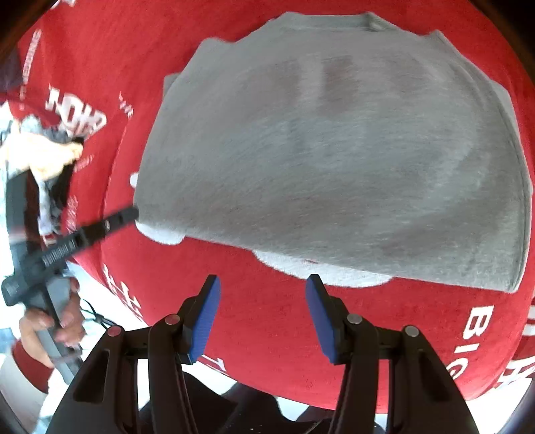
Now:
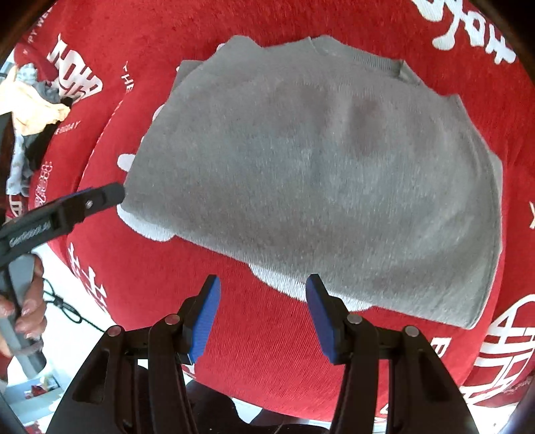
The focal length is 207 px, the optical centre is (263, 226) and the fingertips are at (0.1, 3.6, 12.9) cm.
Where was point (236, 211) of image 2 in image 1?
[229, 200]
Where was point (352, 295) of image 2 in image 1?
[363, 268]
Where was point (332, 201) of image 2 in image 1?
[318, 167]
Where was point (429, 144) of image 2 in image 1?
[416, 84]
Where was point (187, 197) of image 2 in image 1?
[186, 198]
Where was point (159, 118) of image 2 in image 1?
[153, 134]
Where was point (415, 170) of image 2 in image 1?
[406, 113]
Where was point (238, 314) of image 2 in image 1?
[251, 304]
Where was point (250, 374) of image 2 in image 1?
[272, 366]
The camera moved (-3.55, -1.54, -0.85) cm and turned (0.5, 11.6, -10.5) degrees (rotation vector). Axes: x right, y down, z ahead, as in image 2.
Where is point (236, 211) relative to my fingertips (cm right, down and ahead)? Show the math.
Match in image 1: (229, 200)
Lens distortion: small
Without the rotation = (229, 200) rotated by (-0.5, -11.6, 10.5) degrees = (190, 190)
Parallax in x = 190 - 236 = -46 px
Pixels from centre = 190 - 263 = -73 px
Depth = (focal length · move right - pixels from centre · move ahead) / parallax = (207 · (-3.55) - (-73) · (-0.85)) / (-46) = (-734.85 - 62.05) / (-46) = -796.9 / (-46) = 17.3 cm
Right of the camera = (x - centre x) · depth / focal length = (236 - 263) · 17.3 / 207 = -2.3 cm
Down from the camera = (y - centre y) · depth / focal length = (211 - 226) · 17.3 / 207 = -1.3 cm
Offset = (right, down, depth) - fingertips = (-2.3, -1.3, 17.3) - (0.1, 3.6, 12.9) = (-2.4, -4.9, 4.4) cm
If I closed now, would that point be between the fingertips? no
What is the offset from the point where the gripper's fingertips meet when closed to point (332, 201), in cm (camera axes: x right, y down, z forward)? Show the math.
Match in image 1: (318, 167)
Lens distortion: small
Without the rotation = (318, 167) rotated by (-0.5, -11.6, 10.5) degrees = (284, 178)
Parallax in x = 284 - 332 = -48 px
Pixels from centre = 284 - 263 = 21 px
Depth = (focal length · move right - pixels from centre · move ahead) / parallax = (207 · (-3.55) - 21 · (-0.85)) / (-48) = (-734.85 - (-17.85)) / (-48) = -717 / (-48) = 14.9 cm
Right of the camera ≈ 5.2 cm
Down from the camera ≈ -1.9 cm
Offset = (right, down, depth) - fingertips = (5.2, -1.9, 14.9) - (0.1, 3.6, 12.9) = (5.1, -5.5, 2.0) cm
If I closed now, would that point be between the fingertips? no
